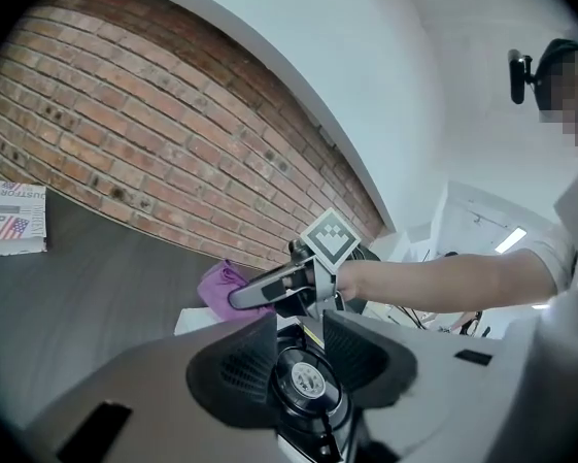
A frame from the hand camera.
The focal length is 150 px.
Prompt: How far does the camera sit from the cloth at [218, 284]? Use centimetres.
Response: 19.6 centimetres

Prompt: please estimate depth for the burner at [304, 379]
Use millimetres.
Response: 199 millimetres

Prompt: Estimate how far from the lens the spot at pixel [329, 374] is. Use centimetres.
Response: 22.0 centimetres

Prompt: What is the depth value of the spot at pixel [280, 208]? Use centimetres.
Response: 66.9 centimetres

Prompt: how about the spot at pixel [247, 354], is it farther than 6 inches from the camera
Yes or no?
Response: no

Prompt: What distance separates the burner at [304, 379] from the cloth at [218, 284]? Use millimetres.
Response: 215 millimetres

